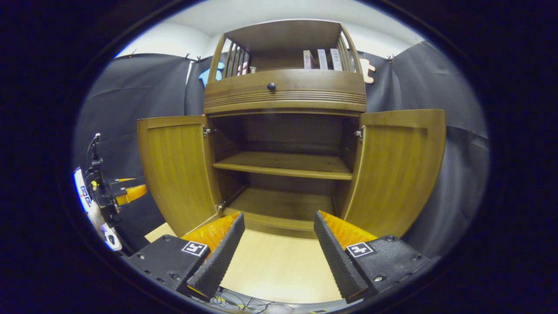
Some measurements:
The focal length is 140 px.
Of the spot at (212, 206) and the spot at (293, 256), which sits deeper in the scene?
Checking the spot at (212, 206) against the spot at (293, 256), the farther from the camera turns out to be the spot at (212, 206).
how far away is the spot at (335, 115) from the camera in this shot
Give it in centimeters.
The spot at (335, 115) appears at a camera distance of 37.7 cm.
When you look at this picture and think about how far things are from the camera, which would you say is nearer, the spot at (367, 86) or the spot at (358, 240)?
Measured from the camera, the closer of the spot at (367, 86) and the spot at (358, 240) is the spot at (358, 240).
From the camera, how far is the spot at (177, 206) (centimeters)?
The distance between the lens and the spot at (177, 206) is 36.5 cm.
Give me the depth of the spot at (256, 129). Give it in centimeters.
By my estimate, the spot at (256, 129) is 82.3 cm from the camera.
